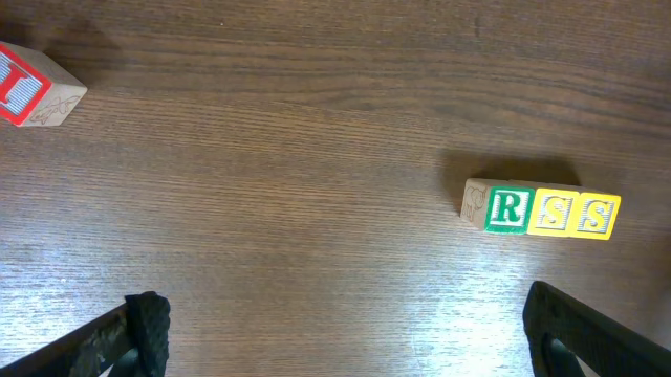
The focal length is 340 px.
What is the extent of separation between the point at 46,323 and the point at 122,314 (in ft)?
0.68

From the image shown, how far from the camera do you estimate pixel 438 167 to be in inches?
9.09

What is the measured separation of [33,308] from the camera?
21.8 cm

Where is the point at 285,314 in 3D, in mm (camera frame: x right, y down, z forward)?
(-36, 89, 240)

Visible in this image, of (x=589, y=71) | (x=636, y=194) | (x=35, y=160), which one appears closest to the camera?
(x=35, y=160)

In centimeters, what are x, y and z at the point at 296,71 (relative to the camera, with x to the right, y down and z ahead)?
(-2.5, -7.2, 20.8)

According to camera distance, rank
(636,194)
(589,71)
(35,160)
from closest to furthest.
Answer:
(35,160) < (589,71) < (636,194)

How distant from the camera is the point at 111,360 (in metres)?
0.07

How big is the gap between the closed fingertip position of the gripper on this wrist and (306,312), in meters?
0.16

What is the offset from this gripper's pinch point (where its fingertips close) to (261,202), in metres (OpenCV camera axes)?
(-0.048, -0.025, 0.127)

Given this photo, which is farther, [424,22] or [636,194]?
[636,194]

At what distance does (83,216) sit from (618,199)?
340 mm

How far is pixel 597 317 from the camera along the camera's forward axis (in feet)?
0.24

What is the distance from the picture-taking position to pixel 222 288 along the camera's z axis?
0.758ft

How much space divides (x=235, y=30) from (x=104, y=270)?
173 mm

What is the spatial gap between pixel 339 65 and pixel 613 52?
18.9 centimetres

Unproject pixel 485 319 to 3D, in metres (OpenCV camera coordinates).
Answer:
(0.115, 0.101, 0.260)

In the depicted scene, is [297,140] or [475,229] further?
[475,229]

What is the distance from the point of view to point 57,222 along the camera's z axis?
0.21 meters

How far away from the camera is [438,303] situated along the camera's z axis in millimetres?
253

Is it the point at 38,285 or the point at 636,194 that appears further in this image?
the point at 636,194

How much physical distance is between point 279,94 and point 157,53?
0.07 meters

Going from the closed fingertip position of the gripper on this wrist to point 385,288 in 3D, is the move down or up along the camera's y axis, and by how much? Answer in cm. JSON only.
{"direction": "down", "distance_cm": 3.8}

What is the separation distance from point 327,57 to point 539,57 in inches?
5.57

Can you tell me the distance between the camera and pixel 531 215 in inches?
8.34

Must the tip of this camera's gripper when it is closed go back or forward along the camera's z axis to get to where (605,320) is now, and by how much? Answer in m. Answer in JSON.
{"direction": "back", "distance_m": 0.024}

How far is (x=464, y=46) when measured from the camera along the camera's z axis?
0.22 metres
